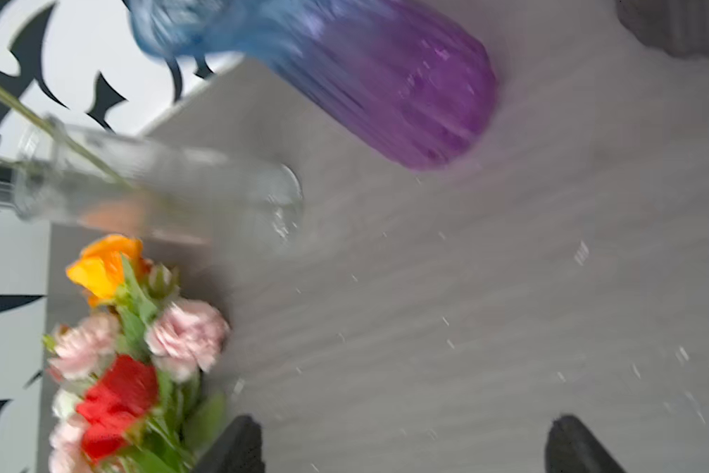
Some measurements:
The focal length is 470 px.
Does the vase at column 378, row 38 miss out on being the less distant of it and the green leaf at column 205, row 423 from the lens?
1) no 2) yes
1

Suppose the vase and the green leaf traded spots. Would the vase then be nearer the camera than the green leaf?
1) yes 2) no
2

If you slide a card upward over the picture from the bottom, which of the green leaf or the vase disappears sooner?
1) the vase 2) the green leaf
2

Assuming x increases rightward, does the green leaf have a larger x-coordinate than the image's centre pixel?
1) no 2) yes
1

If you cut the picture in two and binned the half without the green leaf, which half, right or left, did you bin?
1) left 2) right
2

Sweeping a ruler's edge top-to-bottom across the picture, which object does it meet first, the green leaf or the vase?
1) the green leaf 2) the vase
2

